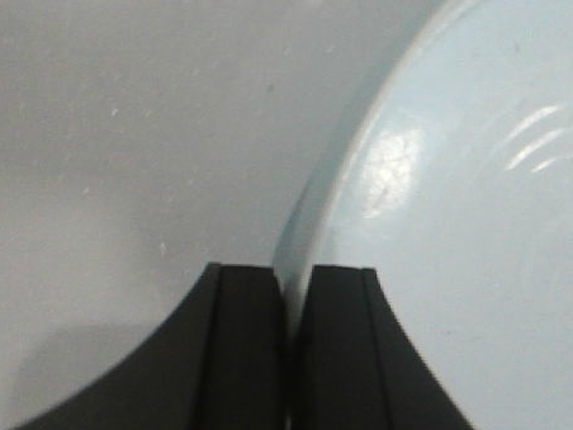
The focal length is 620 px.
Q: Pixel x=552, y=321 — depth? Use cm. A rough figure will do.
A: About 17cm.
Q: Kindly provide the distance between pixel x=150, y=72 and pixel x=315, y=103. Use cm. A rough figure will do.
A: About 4cm.
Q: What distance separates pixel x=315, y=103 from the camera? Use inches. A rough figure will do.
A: About 6in.
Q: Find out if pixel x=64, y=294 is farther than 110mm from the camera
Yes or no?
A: Yes.
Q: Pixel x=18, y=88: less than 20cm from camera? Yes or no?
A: Yes.
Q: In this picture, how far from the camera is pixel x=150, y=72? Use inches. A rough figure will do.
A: About 6in.
